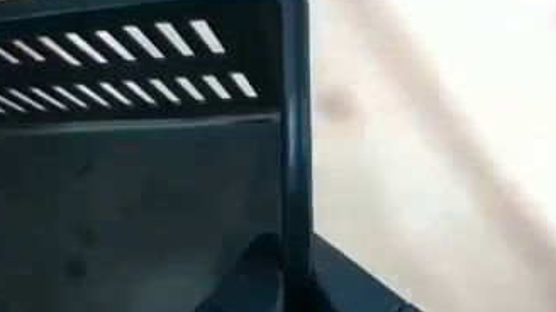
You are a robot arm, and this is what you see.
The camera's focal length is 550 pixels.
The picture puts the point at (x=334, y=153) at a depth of 274 millimetres.
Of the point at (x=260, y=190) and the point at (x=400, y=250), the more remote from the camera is the point at (x=400, y=250).
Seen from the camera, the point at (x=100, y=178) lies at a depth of 174 millimetres.
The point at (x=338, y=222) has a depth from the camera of 261 millimetres.
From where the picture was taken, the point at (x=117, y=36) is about 124 millimetres away.
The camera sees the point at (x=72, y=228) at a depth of 173 millimetres.
